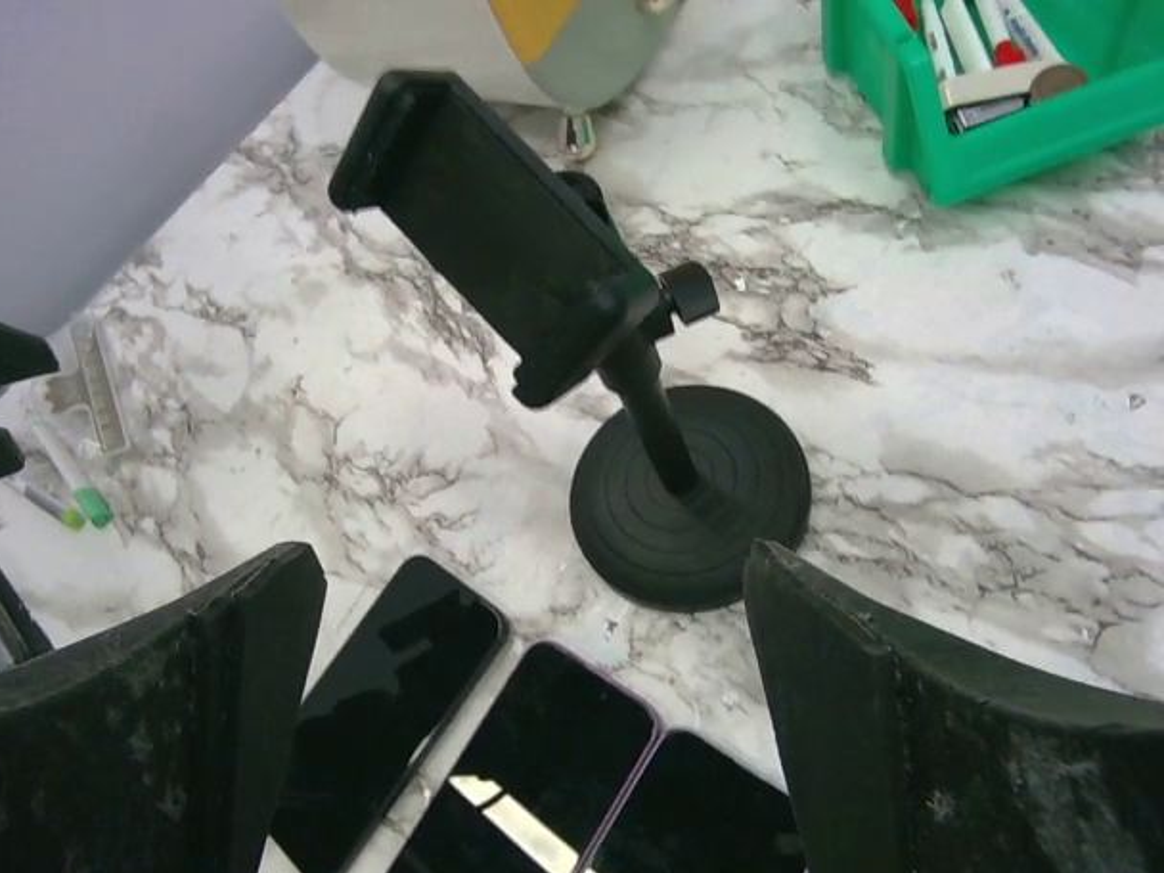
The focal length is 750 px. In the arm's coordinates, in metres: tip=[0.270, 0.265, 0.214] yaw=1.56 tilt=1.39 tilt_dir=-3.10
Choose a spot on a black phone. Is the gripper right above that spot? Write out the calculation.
Black phone: at (701, 841)
Spot straight below the gripper: (686, 729)
Offset right in the image ≈ 0.001 m
Offset up in the image ≈ -0.041 m
Image right, in the arm's axes = (cos(yaw), sin(yaw)) = (cos(1.56), sin(1.56)) = (0.011, 1.000)
Image up, in the arm's axes = (-sin(yaw), cos(yaw)) = (-1.000, 0.011)
Move = offset right * image right + offset up * image up = 0.001 * (0.011, 1.000) + (-0.041) * (-1.000, 0.011) = (0.041, 0.001) m
Goal = tip + move = (0.270, 0.265) + (0.041, 0.001) = (0.311, 0.266) m
Length of the move = sqrt(0.041^2 + 0.001^2) = 0.041 m
Lined up (within 0.02 m)? 0.041 >= 0.02, so no
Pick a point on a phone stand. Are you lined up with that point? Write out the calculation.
Phone stand: at (693, 473)
Spot straight below the gripper: (686, 729)
Offset right in the image ≈ 0.017 m
Offset up in the image ≈ 0.104 m
Image right, in the arm's axes = (cos(yaw), sin(yaw)) = (cos(1.56), sin(1.56)) = (0.011, 1.000)
Image up, in the arm's axes = (-sin(yaw), cos(yaw)) = (-1.000, 0.011)
Move = offset right * image right + offset up * image up = 0.017 * (0.011, 1.000) + 0.104 * (-1.000, 0.011) = (-0.104, 0.018) m
Goal = tip + move = (0.270, 0.265) + (-0.104, 0.018) = (0.166, 0.283) m
Length of the move = sqrt((-0.104)^2 + 0.018^2) = 0.106 m
Lined up (within 0.02 m)? 0.106 >= 0.02, so no
